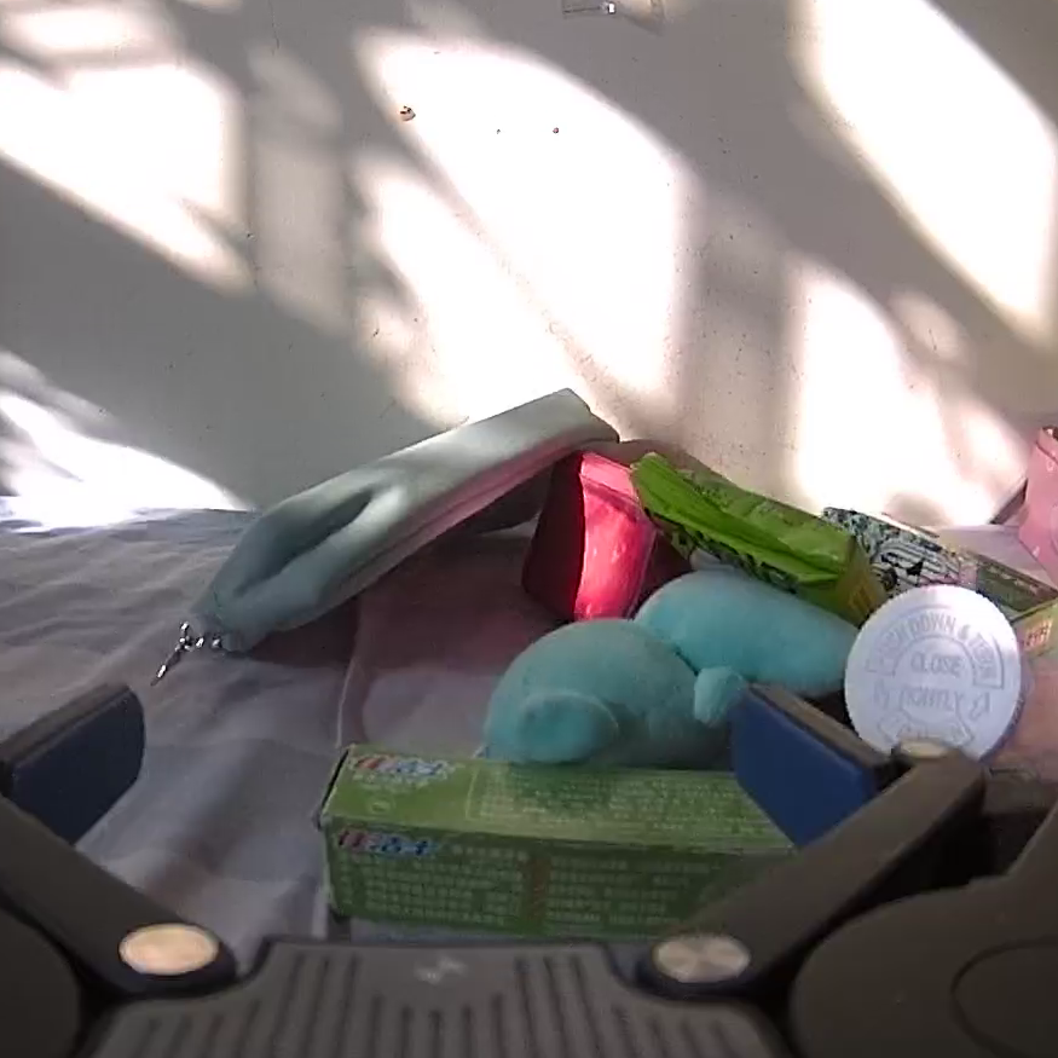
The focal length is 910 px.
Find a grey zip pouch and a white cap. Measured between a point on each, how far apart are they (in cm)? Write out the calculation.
Grey zip pouch: pixel (385, 515), depth: about 32.6 cm
White cap: pixel (935, 672), depth: about 20.7 cm
Offset in the image plane: about 15.3 cm
Depth offset = 32.6 - 20.7 = 11.9 cm
Distance = sqrt(offset in the image plane^2 + depth offset^2) = sqrt(15.3^2 + 11.9^2) = 19.4 cm
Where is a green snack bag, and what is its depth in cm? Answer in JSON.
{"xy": [747, 527], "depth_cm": 25.9}
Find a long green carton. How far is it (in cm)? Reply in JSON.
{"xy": [542, 842], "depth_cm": 20.5}
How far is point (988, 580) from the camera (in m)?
0.35
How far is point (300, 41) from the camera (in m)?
0.44
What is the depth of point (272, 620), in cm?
31.8
